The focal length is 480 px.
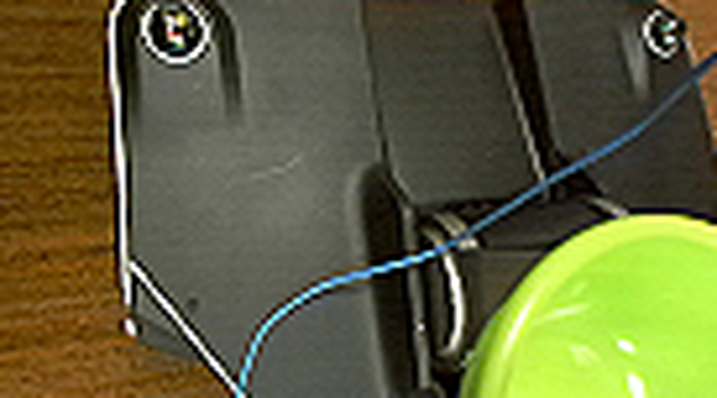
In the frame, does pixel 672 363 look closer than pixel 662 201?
Yes

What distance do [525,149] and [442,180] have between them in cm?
11.5

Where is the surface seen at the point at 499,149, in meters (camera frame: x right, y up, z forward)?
(0.157, 0.055, 0.525)

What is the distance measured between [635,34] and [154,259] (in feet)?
1.905

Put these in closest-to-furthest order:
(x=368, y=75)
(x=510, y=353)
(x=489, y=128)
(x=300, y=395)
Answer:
(x=510, y=353) → (x=300, y=395) → (x=368, y=75) → (x=489, y=128)

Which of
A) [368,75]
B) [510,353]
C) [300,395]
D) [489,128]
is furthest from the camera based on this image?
[489,128]

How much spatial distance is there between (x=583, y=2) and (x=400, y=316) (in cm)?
43.2

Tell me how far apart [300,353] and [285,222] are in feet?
0.359

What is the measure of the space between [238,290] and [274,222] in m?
0.064

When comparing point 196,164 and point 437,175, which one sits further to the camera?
point 437,175

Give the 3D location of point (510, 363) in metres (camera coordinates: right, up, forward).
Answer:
(0.040, -0.043, 0.123)

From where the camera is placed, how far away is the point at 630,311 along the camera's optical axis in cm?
13.6

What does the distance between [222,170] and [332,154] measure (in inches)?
3.81

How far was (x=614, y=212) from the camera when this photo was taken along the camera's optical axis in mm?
402

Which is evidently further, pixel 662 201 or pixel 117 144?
pixel 662 201

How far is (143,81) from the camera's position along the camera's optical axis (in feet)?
1.335

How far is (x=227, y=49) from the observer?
43.0cm

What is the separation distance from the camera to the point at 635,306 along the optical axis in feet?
0.440

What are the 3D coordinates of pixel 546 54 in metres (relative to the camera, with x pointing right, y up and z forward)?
(0.210, 0.161, 0.528)

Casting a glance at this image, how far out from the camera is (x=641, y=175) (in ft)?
1.756

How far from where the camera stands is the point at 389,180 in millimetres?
421

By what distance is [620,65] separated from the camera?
553 mm

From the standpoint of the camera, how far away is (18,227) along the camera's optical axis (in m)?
0.583
